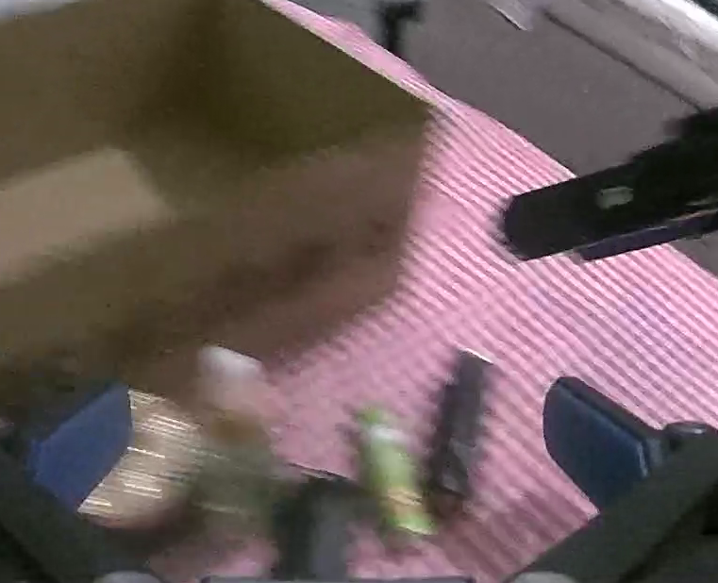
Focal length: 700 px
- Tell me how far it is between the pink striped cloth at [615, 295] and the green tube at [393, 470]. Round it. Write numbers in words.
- Nineteen centimetres.
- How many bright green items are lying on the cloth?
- One
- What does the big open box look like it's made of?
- Cardboard
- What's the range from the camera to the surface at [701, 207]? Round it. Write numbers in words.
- Sixteen centimetres.
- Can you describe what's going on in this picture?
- A gripper is held over a pink and white striped cloth with several small items on it, including a bright green one and some dark ones. A large open brown box sits at the upper left, and a black device reaches in from the right. The picture is quite blurry, so the finer details are hard to make out.
